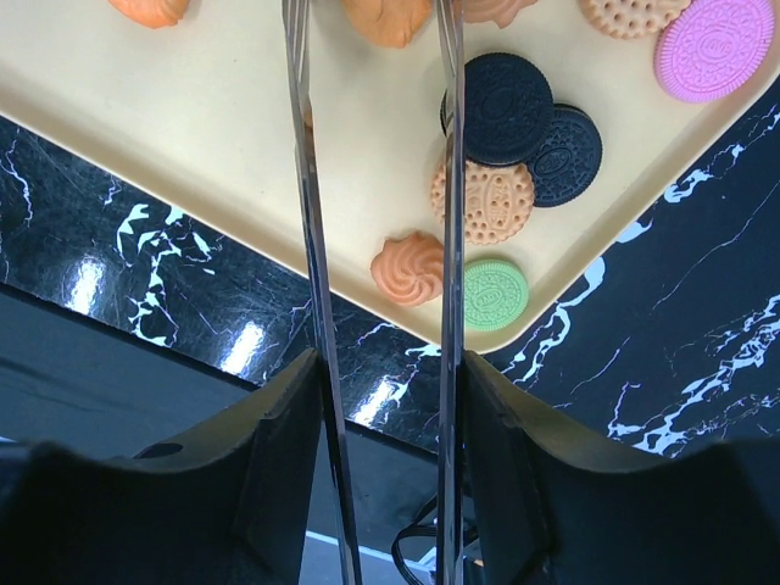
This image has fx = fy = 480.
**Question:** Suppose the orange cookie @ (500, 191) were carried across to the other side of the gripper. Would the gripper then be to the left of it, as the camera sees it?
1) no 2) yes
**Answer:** 1

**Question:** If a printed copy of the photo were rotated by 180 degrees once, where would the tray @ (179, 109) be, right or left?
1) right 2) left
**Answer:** 1

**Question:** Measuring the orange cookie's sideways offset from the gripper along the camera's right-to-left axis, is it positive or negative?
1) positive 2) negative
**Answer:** 2

